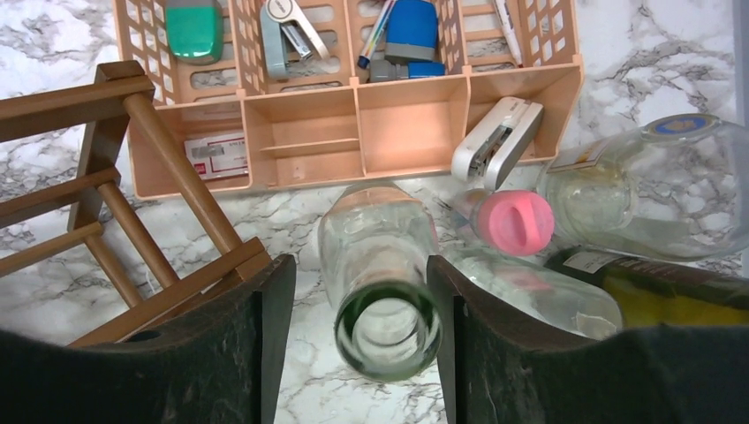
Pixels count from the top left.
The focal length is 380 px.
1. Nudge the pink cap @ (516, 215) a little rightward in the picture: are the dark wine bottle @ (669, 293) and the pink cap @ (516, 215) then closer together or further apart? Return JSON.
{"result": "closer together"}
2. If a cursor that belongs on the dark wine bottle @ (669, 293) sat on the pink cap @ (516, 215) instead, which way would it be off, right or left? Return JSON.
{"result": "left"}
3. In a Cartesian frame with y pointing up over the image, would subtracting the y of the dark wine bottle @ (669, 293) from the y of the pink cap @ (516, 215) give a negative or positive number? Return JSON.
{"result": "positive"}
